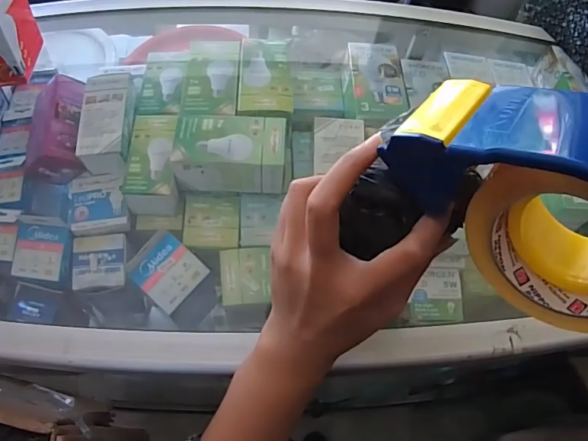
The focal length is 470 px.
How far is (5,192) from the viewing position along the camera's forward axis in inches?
19.25

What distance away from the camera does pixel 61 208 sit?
0.542 metres

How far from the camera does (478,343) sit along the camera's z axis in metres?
0.333

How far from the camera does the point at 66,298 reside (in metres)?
0.467

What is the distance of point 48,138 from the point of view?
472 millimetres

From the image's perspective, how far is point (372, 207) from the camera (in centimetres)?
22.6

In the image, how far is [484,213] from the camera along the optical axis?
0.199m

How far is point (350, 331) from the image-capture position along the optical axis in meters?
0.263

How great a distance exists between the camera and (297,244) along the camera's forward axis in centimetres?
24.9
